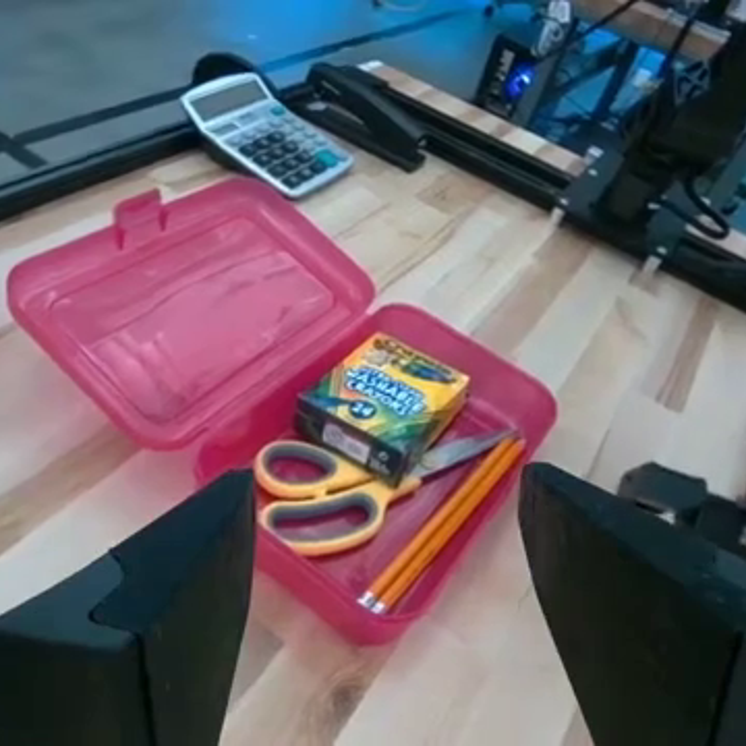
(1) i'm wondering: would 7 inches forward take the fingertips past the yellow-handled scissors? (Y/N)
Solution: N
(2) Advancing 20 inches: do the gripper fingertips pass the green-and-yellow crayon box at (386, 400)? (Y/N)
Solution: Y
